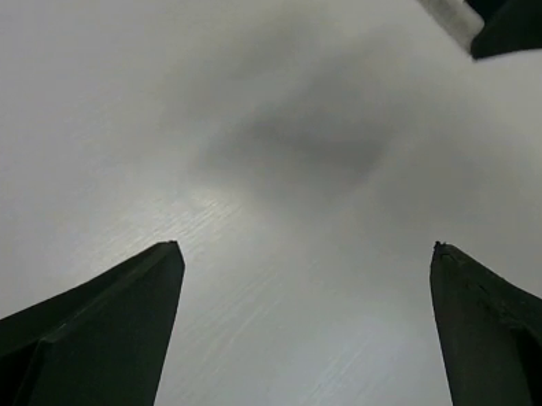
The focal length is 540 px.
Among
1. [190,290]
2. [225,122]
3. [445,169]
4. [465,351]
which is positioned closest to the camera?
[465,351]

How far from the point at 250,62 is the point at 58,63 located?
0.148 m

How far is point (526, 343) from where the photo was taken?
0.077 m

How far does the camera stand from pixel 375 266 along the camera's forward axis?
17.88 inches

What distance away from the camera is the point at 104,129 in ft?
1.271

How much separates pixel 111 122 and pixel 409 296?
280 mm

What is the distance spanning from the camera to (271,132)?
0.444 metres

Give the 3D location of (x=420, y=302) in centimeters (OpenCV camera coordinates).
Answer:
(13.2, 8.7, 46.4)

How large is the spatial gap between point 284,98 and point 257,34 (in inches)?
2.37

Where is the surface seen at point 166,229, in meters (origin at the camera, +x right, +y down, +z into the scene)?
(-0.072, 0.019, 0.388)

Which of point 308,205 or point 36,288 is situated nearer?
point 36,288

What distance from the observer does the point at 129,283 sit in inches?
4.65

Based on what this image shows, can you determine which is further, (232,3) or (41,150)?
(232,3)

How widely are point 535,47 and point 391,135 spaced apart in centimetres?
21.1

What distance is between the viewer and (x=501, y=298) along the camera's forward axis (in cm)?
9.7

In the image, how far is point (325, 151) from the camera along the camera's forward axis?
1.517 feet

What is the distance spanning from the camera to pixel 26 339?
0.285ft

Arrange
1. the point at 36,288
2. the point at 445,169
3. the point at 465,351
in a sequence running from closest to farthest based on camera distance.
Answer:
the point at 465,351 → the point at 36,288 → the point at 445,169

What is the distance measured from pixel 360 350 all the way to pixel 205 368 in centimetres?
12.8

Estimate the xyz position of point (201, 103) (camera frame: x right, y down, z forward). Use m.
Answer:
(-0.054, -0.077, 0.424)

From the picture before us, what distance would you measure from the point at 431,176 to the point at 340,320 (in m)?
0.175

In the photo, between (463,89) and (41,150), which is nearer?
(41,150)

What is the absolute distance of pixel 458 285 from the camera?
11.5 cm
